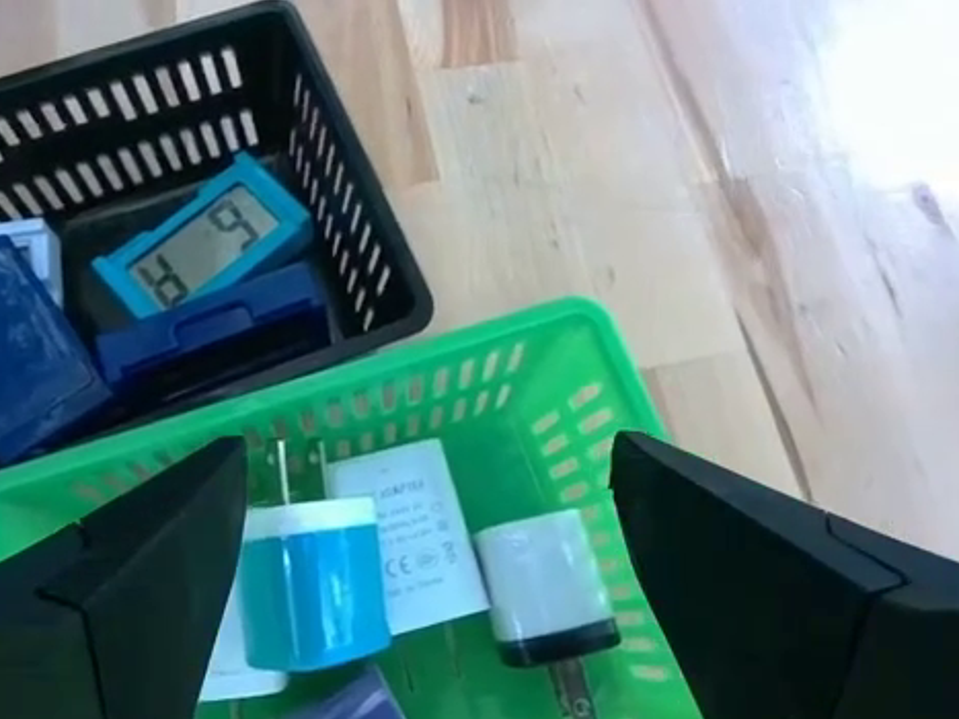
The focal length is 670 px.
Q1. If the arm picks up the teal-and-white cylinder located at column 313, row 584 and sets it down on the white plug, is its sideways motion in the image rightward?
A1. yes

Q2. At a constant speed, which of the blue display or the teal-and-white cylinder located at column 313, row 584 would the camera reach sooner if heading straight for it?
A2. the teal-and-white cylinder

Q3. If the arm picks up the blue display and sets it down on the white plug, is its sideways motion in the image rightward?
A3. yes

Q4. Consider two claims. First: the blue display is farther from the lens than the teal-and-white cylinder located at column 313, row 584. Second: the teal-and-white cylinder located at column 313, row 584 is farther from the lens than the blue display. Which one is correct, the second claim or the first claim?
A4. the first claim

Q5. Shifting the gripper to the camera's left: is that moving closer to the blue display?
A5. yes

